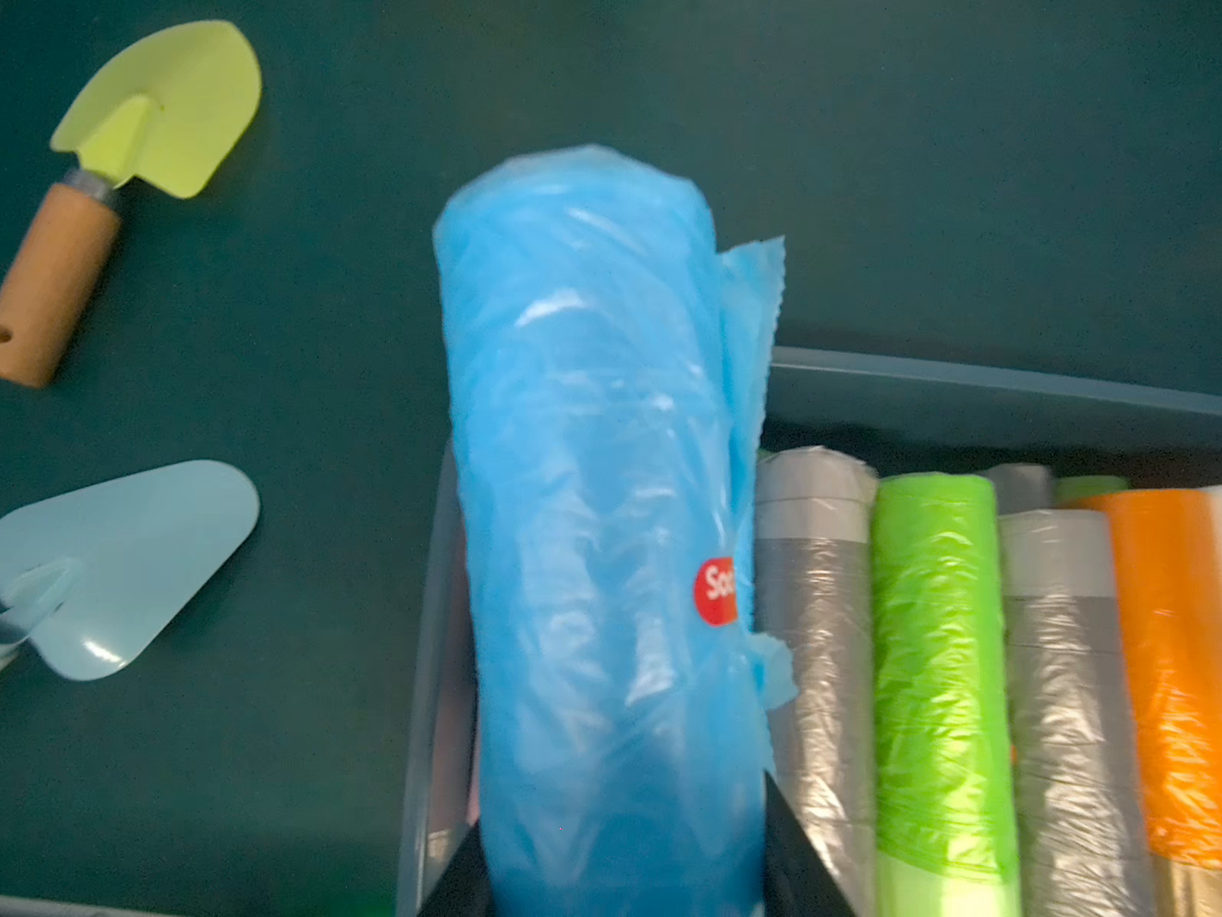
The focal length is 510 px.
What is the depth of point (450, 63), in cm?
27.0
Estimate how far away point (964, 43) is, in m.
0.303
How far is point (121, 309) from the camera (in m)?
0.239
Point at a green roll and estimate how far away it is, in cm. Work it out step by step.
Pixel: (944, 769)
Opposite edges: (875, 697), (1004, 694)
Size in pixels = sqrt((1004 - 875)**2 + (697 - 694)**2) = 129 px
Physical size ~ 4.2 cm
Distance = focal length * physical size / size in pixels = 510 * 4.2 / 129 = 16.6 cm
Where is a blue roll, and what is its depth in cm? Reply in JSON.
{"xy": [608, 332], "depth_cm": 6.5}
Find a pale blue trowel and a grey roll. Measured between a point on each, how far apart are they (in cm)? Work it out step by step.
Pale blue trowel: at (98, 558), depth ~ 20.1 cm
Grey roll: at (1076, 772), depth ~ 16.6 cm
Gap across the image ~ 36.0 cm
Depth gap = 20.1 - 16.6 = 3.5 cm
Distance = sqrt(gap across the image**2 + depth gap**2) = sqrt(36.0**2 + 3.5**2) = 36.2 cm
